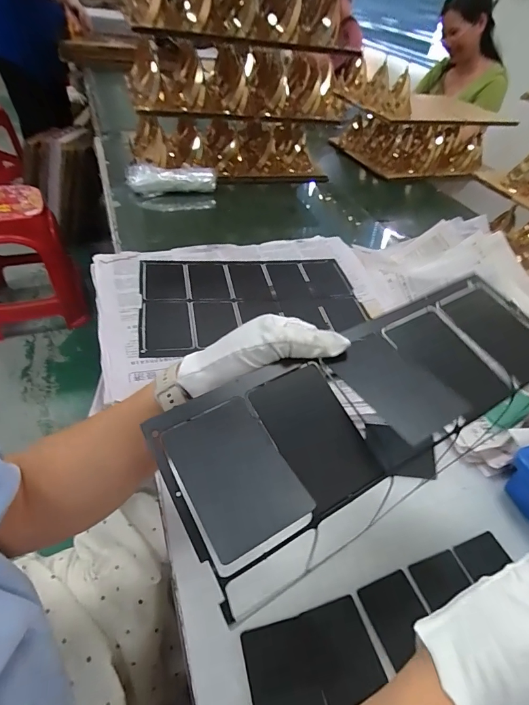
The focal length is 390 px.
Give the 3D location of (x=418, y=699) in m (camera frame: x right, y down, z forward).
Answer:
(0.098, 0.220, 0.246)

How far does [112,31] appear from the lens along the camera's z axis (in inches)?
59.22

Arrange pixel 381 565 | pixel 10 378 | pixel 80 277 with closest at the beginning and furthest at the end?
pixel 381 565, pixel 10 378, pixel 80 277

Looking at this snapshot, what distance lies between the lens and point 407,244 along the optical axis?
29.12 inches

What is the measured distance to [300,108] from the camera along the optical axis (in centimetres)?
91.0

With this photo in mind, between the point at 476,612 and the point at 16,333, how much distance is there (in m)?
1.60

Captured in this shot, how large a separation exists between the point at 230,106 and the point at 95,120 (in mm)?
472

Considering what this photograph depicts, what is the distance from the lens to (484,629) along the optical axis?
0.24 m

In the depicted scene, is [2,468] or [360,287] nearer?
[2,468]

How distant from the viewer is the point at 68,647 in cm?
39.9

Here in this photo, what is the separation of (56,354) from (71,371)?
0.10 meters

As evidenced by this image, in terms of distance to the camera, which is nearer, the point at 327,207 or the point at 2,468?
the point at 2,468

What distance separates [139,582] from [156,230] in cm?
75.4

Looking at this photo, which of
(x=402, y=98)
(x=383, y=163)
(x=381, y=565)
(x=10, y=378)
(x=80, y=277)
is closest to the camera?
(x=381, y=565)

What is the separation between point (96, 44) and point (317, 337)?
1.69 metres

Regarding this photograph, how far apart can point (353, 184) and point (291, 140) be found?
0.30 metres

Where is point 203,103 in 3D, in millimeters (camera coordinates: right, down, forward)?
(-137, -560, 871)

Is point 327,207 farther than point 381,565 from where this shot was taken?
Yes

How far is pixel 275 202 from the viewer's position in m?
0.94

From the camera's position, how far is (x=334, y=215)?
1.36m

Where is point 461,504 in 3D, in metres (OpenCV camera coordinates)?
(0.216, 0.167, 0.426)

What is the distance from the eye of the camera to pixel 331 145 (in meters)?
1.23

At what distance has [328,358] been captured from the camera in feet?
0.89
